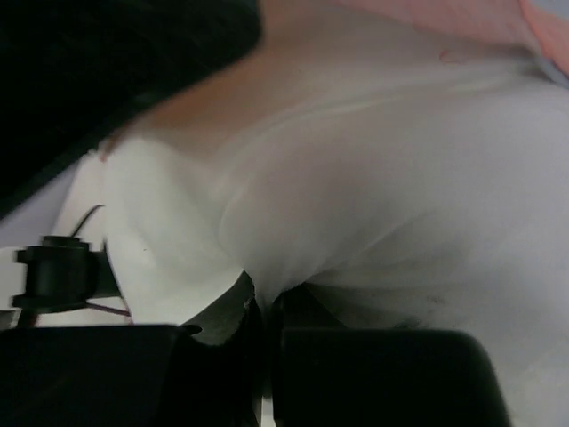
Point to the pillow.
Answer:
(356, 178)

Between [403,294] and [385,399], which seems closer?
[385,399]

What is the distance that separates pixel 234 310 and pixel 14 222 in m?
0.75

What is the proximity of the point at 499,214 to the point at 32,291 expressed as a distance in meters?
0.43

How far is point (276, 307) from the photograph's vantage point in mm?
90

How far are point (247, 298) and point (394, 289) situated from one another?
2.99 inches

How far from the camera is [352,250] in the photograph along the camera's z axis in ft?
0.49

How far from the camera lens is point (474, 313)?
143mm

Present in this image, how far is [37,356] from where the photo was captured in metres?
0.03

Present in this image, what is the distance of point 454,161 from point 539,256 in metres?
0.05

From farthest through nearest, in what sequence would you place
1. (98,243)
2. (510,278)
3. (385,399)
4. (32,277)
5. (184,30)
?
(98,243) → (32,277) → (510,278) → (184,30) → (385,399)

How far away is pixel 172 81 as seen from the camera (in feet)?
0.21

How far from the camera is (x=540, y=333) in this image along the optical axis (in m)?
0.14

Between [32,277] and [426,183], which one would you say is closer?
[426,183]

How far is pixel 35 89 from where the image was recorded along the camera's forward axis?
5.6 centimetres

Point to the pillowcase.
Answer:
(418, 18)

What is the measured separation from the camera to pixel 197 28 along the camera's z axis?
0.198ft

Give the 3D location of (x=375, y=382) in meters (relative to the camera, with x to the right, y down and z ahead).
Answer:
(0.008, 0.015, 0.031)

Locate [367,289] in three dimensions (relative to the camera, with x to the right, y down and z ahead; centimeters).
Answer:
(3.4, 3.0, 14.4)
